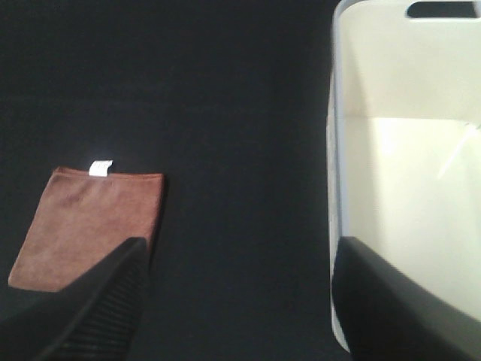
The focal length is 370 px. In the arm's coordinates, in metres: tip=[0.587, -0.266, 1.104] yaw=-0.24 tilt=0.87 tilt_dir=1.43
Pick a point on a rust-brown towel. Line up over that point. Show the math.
Rust-brown towel: pixel (87, 214)
Spot straight below the gripper: (269, 343)
Error right in the picture ≈ -0.240 m
Error up in the picture ≈ 0.163 m
Picture right, in the arm's axes = (cos(yaw), sin(yaw)) = (cos(-0.24), sin(-0.24)) = (0.971, -0.238)
Picture up, in the arm's axes = (-sin(yaw), cos(yaw)) = (0.238, 0.971)
Move = error right * picture right + error up * picture up = -0.240 * (0.971, -0.238) + 0.163 * (0.238, 0.971) = (-0.194, 0.215) m
New position = tip + move = (0.587, -0.266) + (-0.194, 0.215) = (0.393, -0.051) m
Length of the move = sqrt((-0.194)^2 + 0.215^2) = 0.290 m
Lined up already (within 0.02 m)? 0.290 >= 0.02, so no
